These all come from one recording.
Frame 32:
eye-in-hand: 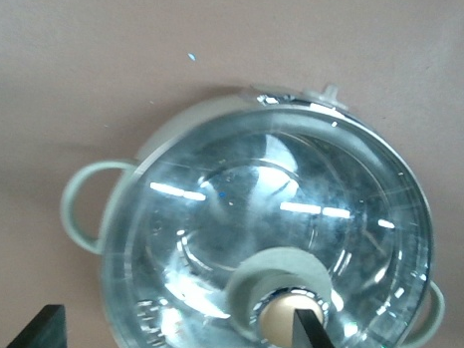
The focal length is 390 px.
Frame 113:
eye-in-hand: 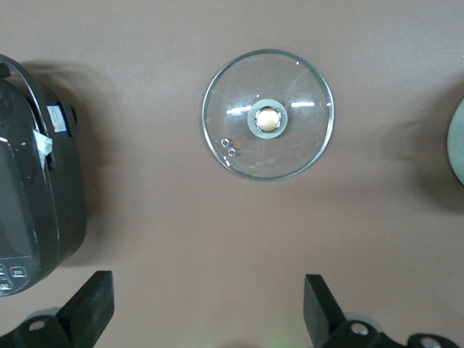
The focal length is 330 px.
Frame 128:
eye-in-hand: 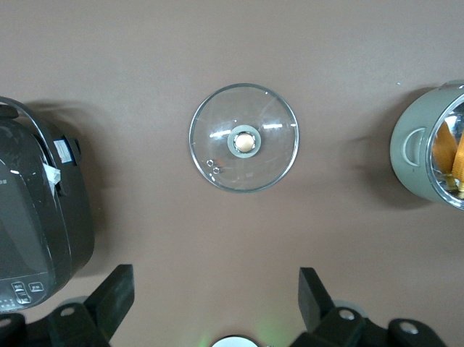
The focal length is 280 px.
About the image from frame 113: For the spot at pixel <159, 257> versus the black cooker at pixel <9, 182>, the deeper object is the spot at pixel <159, 257>.
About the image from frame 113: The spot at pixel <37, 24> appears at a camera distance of 59.0 centimeters.
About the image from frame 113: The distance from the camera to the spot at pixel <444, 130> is 59.0 centimeters.
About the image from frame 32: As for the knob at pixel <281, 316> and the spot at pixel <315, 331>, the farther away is the knob at pixel <281, 316>.
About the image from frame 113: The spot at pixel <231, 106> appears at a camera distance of 60.3 centimeters.
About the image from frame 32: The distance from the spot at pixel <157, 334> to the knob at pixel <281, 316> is 11.8 centimeters.
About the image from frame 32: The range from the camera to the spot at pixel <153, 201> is 26.5 centimeters.
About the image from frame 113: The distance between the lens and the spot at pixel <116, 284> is 69.5 centimeters.
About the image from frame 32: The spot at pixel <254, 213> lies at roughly 37.0 centimeters from the camera.
